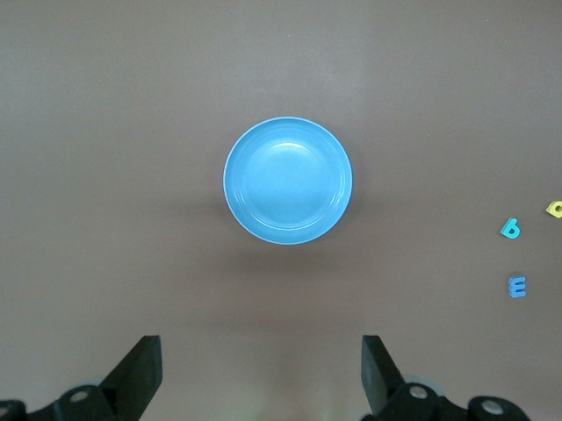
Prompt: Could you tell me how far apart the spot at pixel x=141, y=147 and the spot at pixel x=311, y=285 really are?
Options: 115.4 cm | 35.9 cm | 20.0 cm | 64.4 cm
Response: 35.9 cm

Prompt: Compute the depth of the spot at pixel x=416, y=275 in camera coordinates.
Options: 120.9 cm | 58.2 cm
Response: 58.2 cm

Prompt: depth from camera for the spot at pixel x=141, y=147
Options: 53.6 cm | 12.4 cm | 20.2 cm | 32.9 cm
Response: 53.6 cm

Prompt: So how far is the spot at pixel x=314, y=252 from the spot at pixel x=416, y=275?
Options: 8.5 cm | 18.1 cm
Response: 18.1 cm

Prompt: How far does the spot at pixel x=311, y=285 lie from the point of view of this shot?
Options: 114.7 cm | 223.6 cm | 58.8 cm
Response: 58.8 cm

